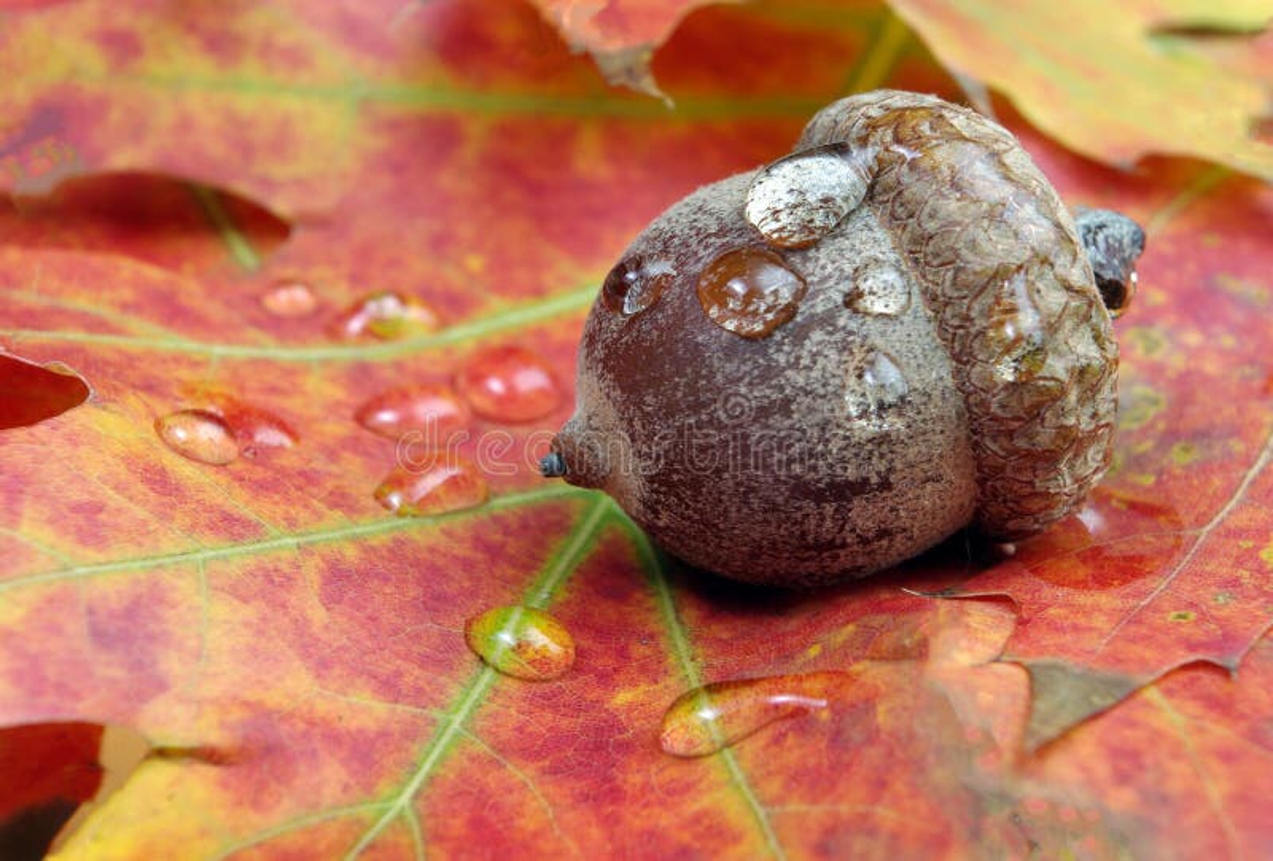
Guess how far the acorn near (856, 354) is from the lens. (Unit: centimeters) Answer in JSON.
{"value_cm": 6.5}
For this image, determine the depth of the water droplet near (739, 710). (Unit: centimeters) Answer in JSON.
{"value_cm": 6.3}
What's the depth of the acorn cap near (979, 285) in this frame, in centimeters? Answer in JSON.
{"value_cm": 6.5}
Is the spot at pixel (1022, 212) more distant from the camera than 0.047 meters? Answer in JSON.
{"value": true}
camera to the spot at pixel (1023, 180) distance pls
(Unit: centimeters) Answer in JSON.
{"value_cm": 6.7}
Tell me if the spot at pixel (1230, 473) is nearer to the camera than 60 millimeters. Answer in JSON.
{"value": false}
